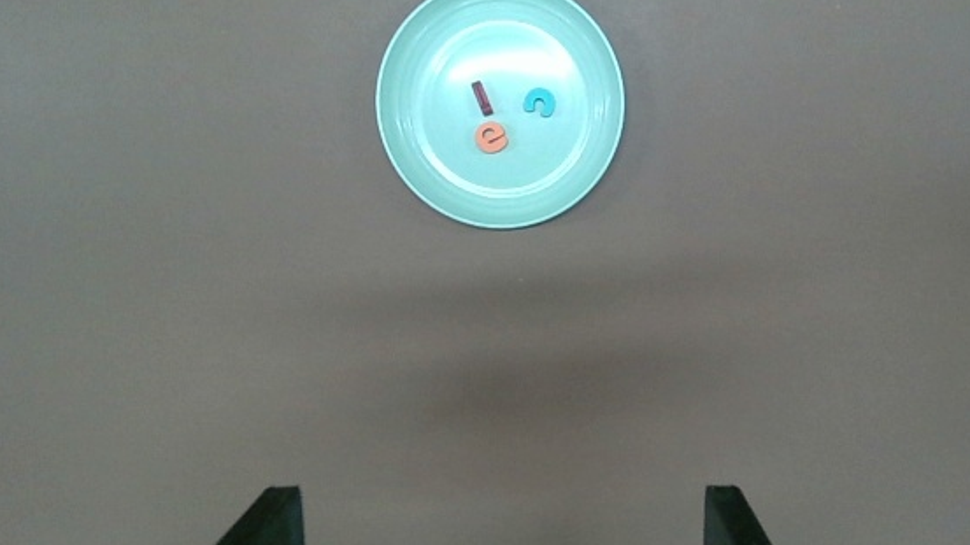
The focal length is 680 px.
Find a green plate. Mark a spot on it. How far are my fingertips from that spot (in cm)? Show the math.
Where the fingertips would meet: at (506, 500), depth ≈ 16.4 cm
Green plate: at (499, 193), depth ≈ 56.8 cm
Forward = object depth - fingertip depth = 56.8 - 16.4 = 40.4 cm
Right of the fingertips ≈ -3.2 cm
Down from the fingertips ≈ -10.4 cm
Straight-line distance = √(forward² + right² + down²) = √(40.4² + (-3.2)² + (-10.4)²) = 41.8 cm
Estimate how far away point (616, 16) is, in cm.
55.5
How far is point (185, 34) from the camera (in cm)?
55.2
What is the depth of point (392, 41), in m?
0.529
